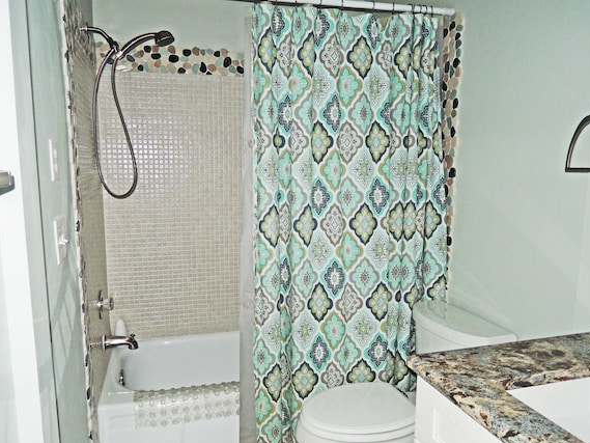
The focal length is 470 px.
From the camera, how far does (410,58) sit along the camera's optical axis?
2056 mm

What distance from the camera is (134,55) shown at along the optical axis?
255 centimetres

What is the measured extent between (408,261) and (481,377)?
41.9 inches

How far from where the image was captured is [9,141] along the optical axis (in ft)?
2.94

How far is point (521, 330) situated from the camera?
1749mm

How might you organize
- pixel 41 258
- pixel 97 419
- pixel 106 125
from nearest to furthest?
pixel 41 258 → pixel 97 419 → pixel 106 125

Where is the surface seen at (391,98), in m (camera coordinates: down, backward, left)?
(-0.53, -2.05, -0.41)

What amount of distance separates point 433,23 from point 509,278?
1.11 m

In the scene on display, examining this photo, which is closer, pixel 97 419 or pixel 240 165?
pixel 97 419

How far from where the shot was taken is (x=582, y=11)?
147cm

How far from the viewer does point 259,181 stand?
1912 mm

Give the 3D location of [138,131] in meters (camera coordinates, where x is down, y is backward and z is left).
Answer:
(-0.50, -2.59, 0.87)

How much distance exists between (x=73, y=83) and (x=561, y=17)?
5.42ft

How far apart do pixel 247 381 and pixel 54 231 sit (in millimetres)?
1140

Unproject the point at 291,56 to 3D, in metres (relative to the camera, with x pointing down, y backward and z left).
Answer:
(-0.67, -1.92, 0.01)

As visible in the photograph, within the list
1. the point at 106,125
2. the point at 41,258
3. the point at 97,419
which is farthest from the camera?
the point at 106,125

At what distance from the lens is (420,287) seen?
86.5 inches

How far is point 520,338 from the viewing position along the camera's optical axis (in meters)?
1.75

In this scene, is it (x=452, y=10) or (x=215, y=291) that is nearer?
(x=452, y=10)

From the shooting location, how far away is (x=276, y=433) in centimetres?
206

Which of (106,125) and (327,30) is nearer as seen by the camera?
(327,30)

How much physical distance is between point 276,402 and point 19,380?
4.21 feet

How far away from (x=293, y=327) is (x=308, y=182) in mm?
632
